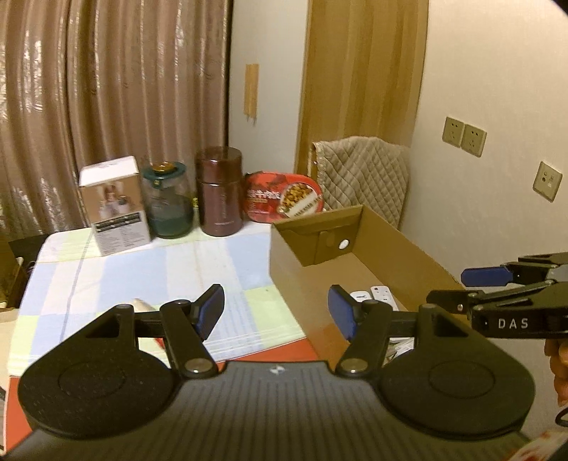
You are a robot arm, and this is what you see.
The distance between the lens and the red meal tray @ (284,196) is 0.659 metres.
Comparing the white carton @ (113,209) with the spot at pixel (167,382), the object at greater depth is the white carton @ (113,209).
In terms of distance to the camera, between the spot at pixel (314,151) and the brown canister @ (220,193) the larger belongs to the spot at pixel (314,151).
Checking the spot at pixel (262,300) against the green-lidded jar @ (168,202), the one with less depth is the spot at pixel (262,300).
Comparing the spot at pixel (112,163) and the spot at pixel (134,47), the smaller distance from the camera belongs to the spot at pixel (112,163).
In the real scene, the green-lidded jar @ (168,202) and the brown canister @ (220,193) are separated by 0.119 metres, point to point.
From the viewpoint of this photo, the spot at pixel (128,281) is 0.475 metres away.
The z-distance from the camera to the spot at pixel (348,282) is 0.522 metres.
